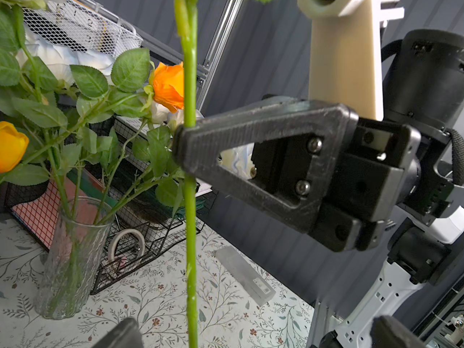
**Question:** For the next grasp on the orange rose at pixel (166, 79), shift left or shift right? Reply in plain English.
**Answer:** To reach the orange rose at pixel (166, 79), the hand has to go left.

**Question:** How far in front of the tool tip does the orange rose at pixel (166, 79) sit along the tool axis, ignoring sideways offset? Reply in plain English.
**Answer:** The forward offset of the orange rose at pixel (166, 79) from the gripper's fingertips along the gripper's axis is 29.5 centimetres.

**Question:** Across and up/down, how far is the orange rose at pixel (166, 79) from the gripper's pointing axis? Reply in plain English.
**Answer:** The alignment correction needed for the orange rose at pixel (166, 79) in the gripper's frame is 11.8 centimetres to the left and 6.4 centimetres up.

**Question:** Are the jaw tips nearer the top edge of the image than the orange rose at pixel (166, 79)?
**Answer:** No.

